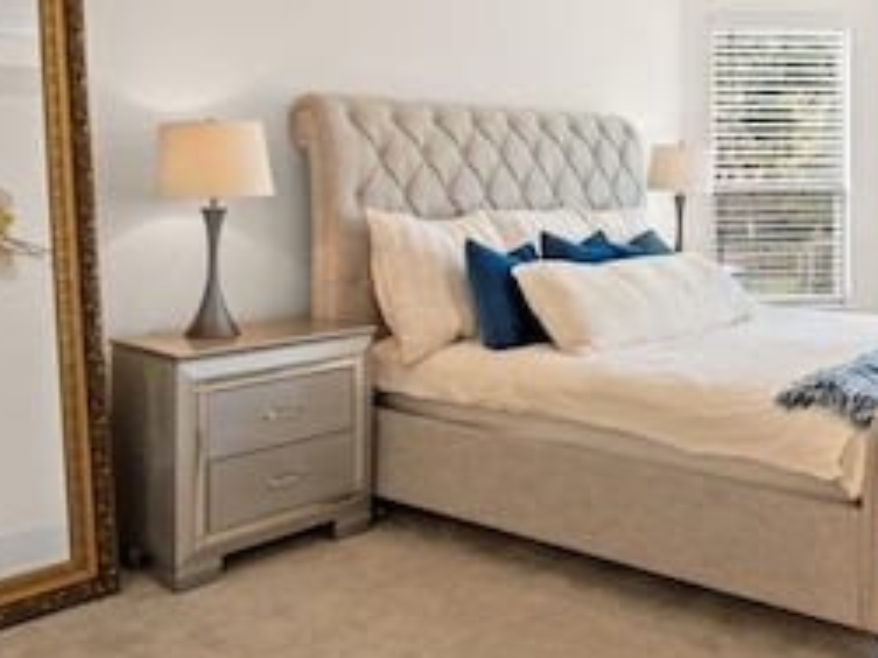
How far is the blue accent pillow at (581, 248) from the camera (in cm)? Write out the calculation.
Endpoints: (539, 253), (631, 249)
Physical size ≈ 37.8 cm
Size in pixels = √((631 − 539)² + (253 − 249)²) = 92 px
Focal length ≈ 1070 px
Depth = focal length × physical size ÷ size in pixels = 1070 × 37.8 ÷ 92 = 439.6 cm
